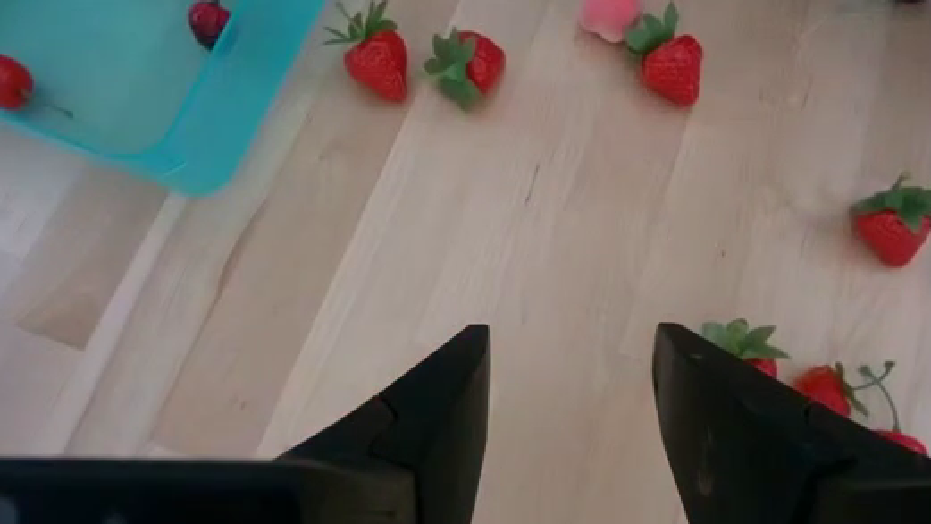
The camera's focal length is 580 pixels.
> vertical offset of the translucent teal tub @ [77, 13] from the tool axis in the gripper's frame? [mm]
up 71mm
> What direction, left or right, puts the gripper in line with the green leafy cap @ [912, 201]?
right
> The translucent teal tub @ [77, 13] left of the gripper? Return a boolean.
true
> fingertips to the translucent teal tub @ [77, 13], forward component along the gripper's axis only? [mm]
233mm
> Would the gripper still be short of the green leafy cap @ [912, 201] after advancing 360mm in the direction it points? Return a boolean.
false
